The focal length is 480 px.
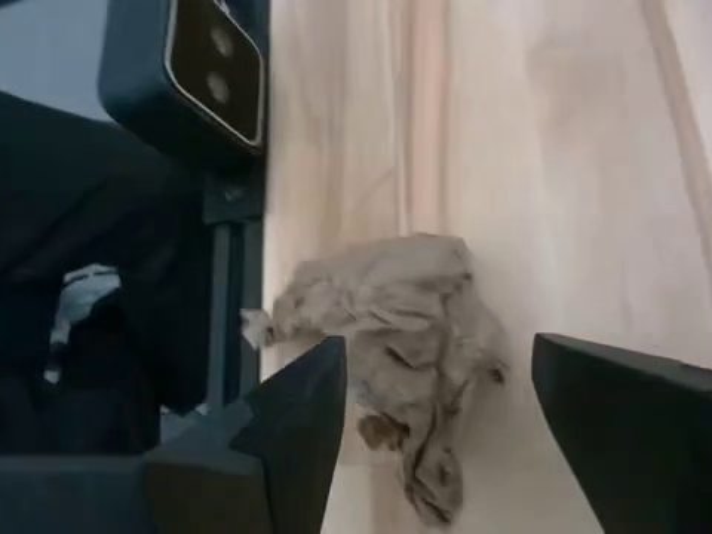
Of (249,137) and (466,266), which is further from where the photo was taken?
(249,137)

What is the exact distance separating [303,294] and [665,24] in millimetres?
138

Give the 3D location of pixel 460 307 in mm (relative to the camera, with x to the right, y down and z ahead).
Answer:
(27, 11, 123)

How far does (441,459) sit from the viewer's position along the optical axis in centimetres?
11.5

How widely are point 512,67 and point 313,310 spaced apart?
10.3 centimetres

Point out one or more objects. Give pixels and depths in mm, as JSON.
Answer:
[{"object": "crumpled paper scrap", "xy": [399, 349], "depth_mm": 118}]

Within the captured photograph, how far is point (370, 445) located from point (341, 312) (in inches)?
1.37

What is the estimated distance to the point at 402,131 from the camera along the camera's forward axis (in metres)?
0.164

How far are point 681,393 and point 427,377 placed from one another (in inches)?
2.42

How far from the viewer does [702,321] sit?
0.118 m

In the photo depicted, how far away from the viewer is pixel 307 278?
0.141m

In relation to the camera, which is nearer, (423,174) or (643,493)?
(643,493)

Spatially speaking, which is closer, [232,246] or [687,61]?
[687,61]

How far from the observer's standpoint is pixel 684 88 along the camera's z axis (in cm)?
13.4

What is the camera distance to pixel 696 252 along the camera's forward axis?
0.401 feet

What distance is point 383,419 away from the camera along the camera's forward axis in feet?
0.393

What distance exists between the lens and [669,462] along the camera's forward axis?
59mm

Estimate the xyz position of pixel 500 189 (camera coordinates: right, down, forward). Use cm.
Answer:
(4.5, -2.4, 14.6)
